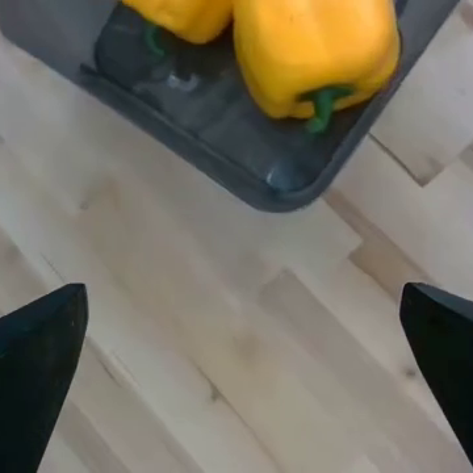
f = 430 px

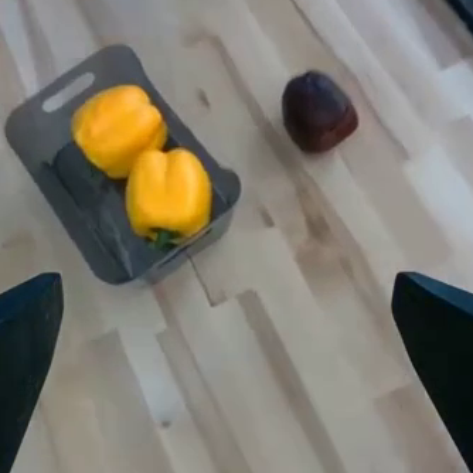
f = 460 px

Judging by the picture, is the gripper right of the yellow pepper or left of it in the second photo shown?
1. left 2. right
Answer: 2.
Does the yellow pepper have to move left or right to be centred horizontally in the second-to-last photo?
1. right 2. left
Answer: 2.
